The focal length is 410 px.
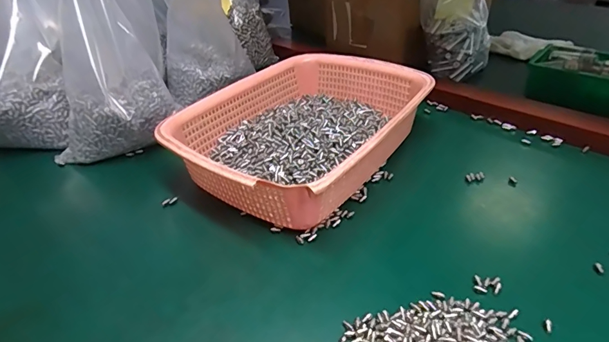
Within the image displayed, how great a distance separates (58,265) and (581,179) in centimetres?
67.2

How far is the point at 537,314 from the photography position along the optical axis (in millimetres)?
312

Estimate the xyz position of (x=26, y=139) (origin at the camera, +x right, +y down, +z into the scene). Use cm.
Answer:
(-35.7, -4.0, 53.1)

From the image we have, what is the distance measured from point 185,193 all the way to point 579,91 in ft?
1.730

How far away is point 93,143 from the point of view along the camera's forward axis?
49.6 centimetres

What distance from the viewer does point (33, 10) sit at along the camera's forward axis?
0.523 meters

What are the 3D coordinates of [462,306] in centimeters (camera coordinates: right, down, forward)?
(12.2, 10.5, 31.9)

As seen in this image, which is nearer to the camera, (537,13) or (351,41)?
(351,41)

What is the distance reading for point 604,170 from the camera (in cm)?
45.5

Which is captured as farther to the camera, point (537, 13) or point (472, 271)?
point (537, 13)

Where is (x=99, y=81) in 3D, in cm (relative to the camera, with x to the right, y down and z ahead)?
(-23.9, -10.5, 48.2)

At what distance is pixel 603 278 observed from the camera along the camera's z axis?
338mm

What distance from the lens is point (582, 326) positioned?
304 mm

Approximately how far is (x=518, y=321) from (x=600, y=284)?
87 millimetres

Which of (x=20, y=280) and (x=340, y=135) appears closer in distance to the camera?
(x=340, y=135)

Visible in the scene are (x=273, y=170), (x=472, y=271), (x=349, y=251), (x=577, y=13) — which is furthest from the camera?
(x=577, y=13)

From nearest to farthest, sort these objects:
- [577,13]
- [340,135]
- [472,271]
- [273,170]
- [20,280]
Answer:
1. [472,271]
2. [273,170]
3. [340,135]
4. [20,280]
5. [577,13]

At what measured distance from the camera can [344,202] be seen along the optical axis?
0.424 meters

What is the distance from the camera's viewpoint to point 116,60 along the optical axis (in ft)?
1.632

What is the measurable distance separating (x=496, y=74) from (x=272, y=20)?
0.432 metres

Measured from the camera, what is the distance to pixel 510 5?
1.000 metres

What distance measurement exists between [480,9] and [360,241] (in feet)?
1.486

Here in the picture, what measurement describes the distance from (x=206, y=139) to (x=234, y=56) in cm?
15.3
